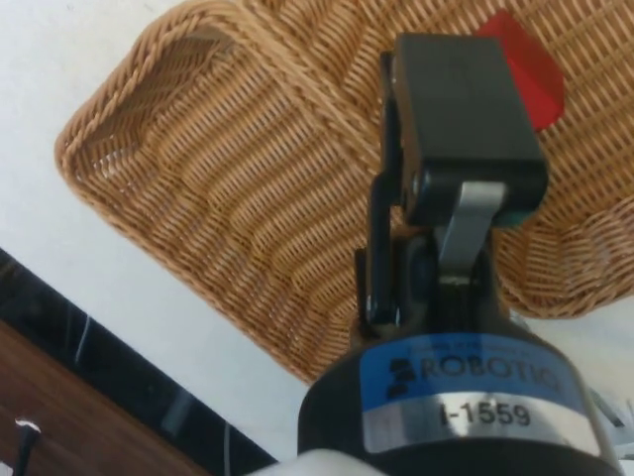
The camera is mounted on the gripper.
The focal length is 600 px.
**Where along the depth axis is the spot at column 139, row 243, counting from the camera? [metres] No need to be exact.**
0.45 m

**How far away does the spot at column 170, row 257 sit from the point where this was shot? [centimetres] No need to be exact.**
46 cm

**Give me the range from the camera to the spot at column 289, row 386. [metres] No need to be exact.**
0.63 m

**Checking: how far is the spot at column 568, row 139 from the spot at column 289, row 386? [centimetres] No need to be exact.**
38 cm

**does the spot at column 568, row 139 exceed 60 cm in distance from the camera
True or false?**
false

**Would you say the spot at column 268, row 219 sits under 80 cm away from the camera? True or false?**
true

